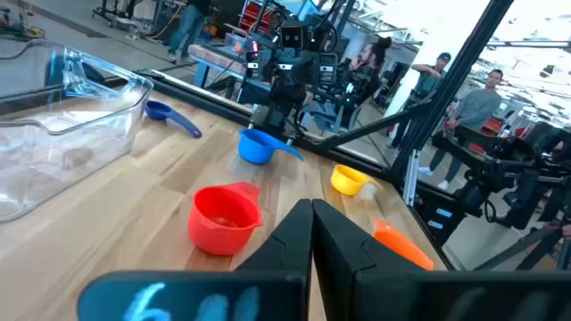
Judging by the image, how wide do you think the red measuring cup is (cm)? Answer: around 7.9 cm
Please tell me the depth of the yellow bowl located at <350, 179> as seen from the camera. In cm, please. Answer: around 59.4 cm
